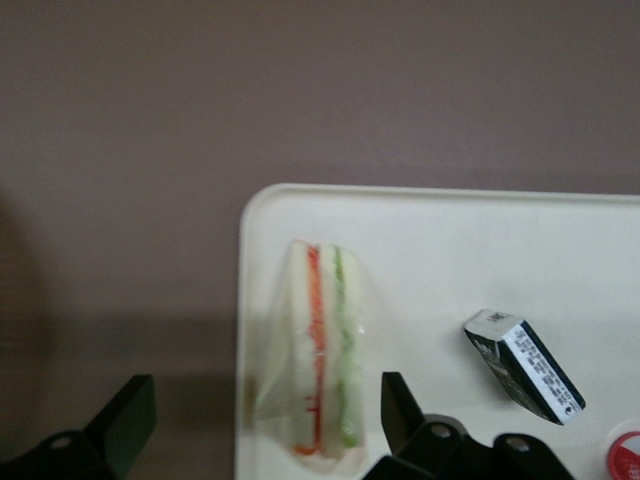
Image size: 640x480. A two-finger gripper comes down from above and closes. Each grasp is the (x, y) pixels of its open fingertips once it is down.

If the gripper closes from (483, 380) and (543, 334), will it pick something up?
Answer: Yes

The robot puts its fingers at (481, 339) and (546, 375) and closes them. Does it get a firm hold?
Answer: No

